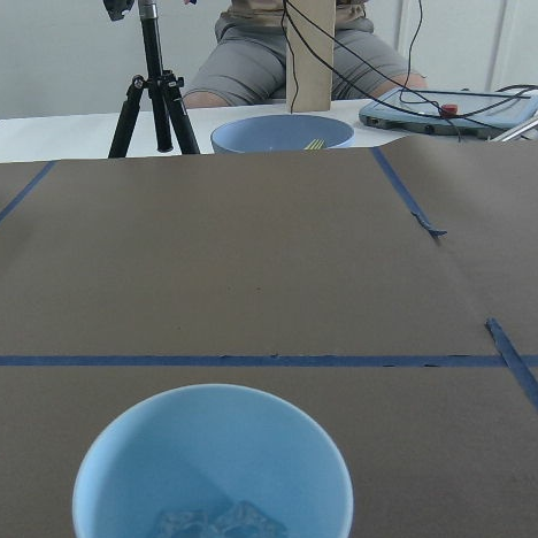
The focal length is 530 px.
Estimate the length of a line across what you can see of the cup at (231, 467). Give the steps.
Physical size ~ 7.8 cm
Opposite edges: (79, 467), (346, 467)
Size in the image = 346 - 79 = 267 px
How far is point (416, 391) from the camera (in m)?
0.291
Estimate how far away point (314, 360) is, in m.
0.319
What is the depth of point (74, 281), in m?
0.422
